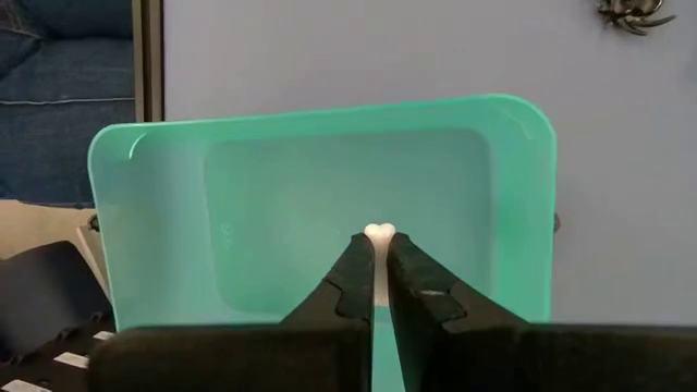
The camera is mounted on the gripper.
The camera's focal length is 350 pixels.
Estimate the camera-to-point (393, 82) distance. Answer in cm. 18.3
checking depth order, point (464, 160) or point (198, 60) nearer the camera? point (464, 160)
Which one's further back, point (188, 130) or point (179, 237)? point (179, 237)
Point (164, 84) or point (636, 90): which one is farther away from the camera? point (164, 84)
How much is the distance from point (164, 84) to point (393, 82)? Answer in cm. 14.4
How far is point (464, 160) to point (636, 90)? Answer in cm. 7.8
